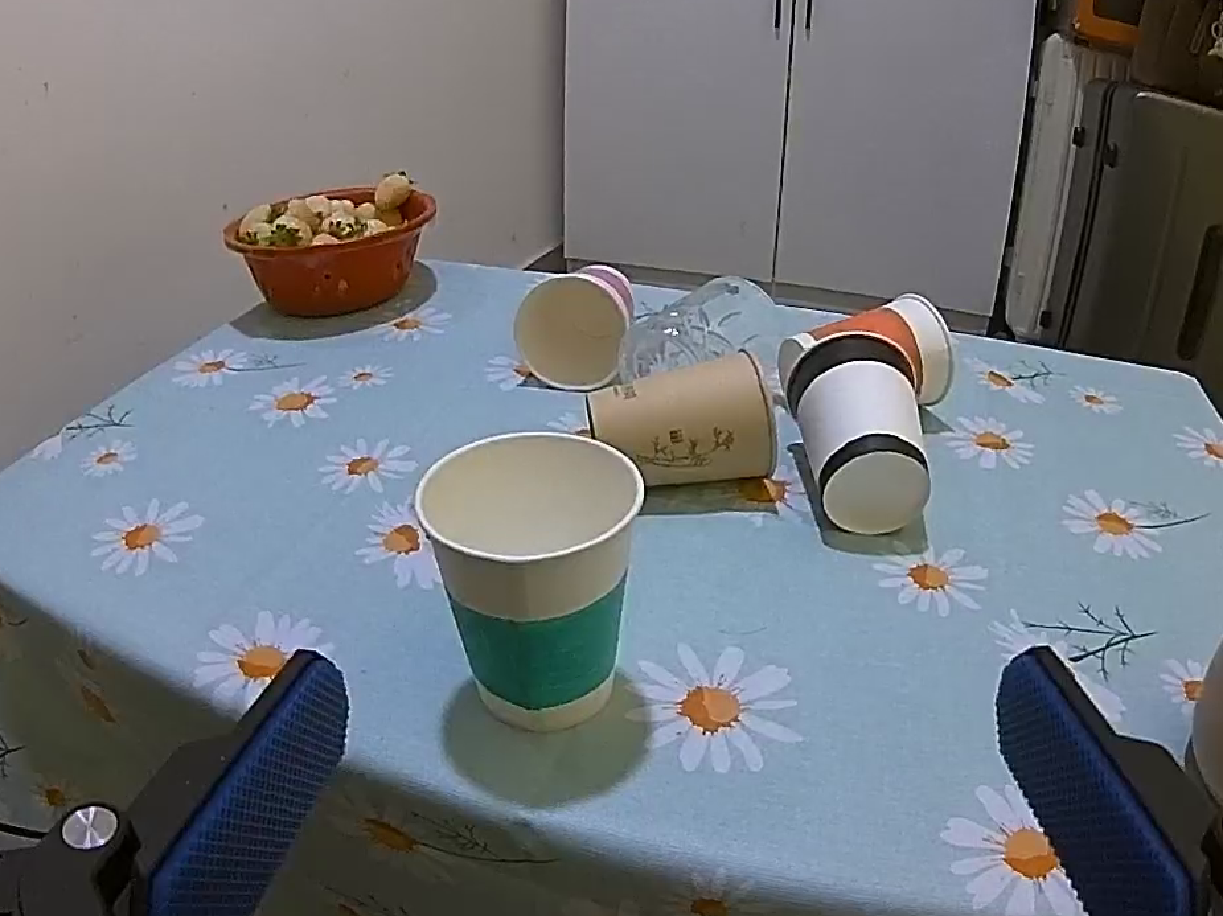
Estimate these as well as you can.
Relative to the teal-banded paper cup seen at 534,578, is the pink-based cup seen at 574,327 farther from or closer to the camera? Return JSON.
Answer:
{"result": "farther"}
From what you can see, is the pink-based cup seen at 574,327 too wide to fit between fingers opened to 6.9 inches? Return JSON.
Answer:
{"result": false}
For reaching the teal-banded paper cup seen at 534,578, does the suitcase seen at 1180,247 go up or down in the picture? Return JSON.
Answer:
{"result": "down"}
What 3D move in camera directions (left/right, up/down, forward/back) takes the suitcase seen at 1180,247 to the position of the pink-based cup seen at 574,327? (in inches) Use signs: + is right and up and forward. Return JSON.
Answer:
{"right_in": -33.4, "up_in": -8.7, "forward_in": -21.2}
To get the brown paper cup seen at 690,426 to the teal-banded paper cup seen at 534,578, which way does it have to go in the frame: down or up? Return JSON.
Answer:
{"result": "down"}
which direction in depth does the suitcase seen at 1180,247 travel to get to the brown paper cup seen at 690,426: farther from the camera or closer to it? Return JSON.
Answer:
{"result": "closer"}
